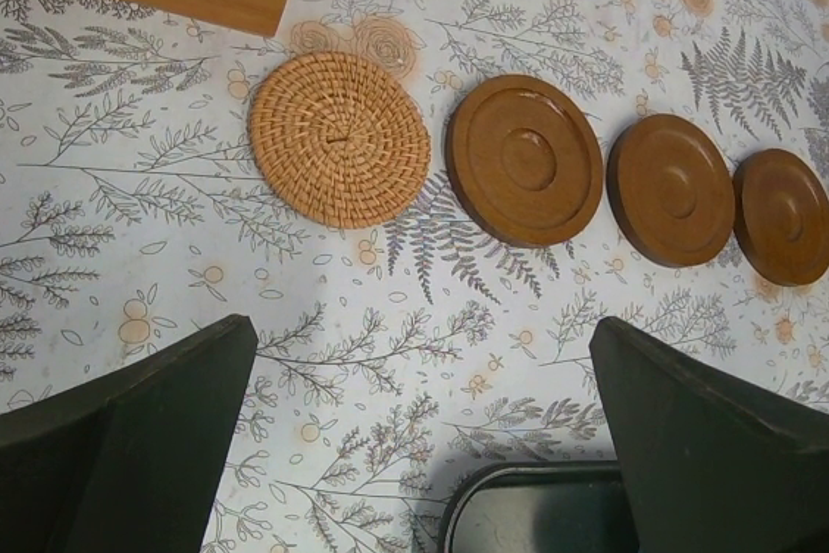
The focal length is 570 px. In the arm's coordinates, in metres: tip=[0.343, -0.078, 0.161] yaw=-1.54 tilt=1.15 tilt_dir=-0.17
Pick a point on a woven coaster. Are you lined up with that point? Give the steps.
Woven coaster: at (338, 137)
Going straight down, the gripper lands at: (300, 357)
Gap right in the image ≈ 0.013 m
Gap up in the image ≈ 0.116 m
Image right, in the arm's axes = (cos(yaw), sin(yaw)) = (cos(-1.54), sin(-1.54)) = (0.031, -1.000)
Image up, in the arm's axes = (-sin(yaw), cos(yaw)) = (1.000, 0.031)
Move = gap right × image right + gap up × image up = 0.013 × (0.031, -1.000) + 0.116 × (1.000, 0.031) = (0.116, -0.009) m
New position = tip + move = (0.343, -0.078) + (0.116, -0.009) = (0.459, -0.087) m
Distance to move = √(0.116² + (-0.009)²) = 0.116 m
Lined up (within 0.02 m)? 0.116 ≥ 0.02, so no
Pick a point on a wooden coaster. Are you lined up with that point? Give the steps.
Wooden coaster: at (522, 146)
Going straight down, the gripper lands at: (300, 357)
Gap right in the image ≈ 0.128 m
Gap up in the image ≈ 0.132 m
Image right, in the arm's axes = (cos(yaw), sin(yaw)) = (cos(-1.54), sin(-1.54)) = (0.031, -1.000)
Image up, in the arm's axes = (-sin(yaw), cos(yaw)) = (1.000, 0.031)
Move = gap right × image right + gap up × image up = 0.128 × (0.031, -1.000) + 0.132 × (1.000, 0.031) = (0.136, -0.124) m
New position = tip + move = (0.343, -0.078) + (0.136, -0.124) = (0.479, -0.202) m
Distance to move = √(0.136² + (-0.124)²) = 0.184 m
Lined up (within 0.02 m)? 0.184 ≥ 0.02, so no
